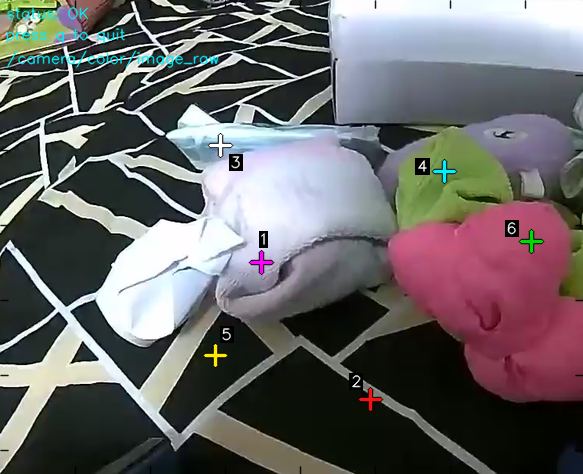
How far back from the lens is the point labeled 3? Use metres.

approximately 0.243 meters

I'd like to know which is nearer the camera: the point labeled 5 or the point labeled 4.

the point labeled 4

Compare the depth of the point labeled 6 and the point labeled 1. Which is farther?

the point labeled 1

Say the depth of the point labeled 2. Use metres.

approximately 0.167 meters

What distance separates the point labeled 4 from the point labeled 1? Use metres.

approximately 0.056 meters

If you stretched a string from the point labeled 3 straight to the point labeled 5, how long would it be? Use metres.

approximately 0.095 meters

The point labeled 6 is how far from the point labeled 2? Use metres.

approximately 0.071 meters

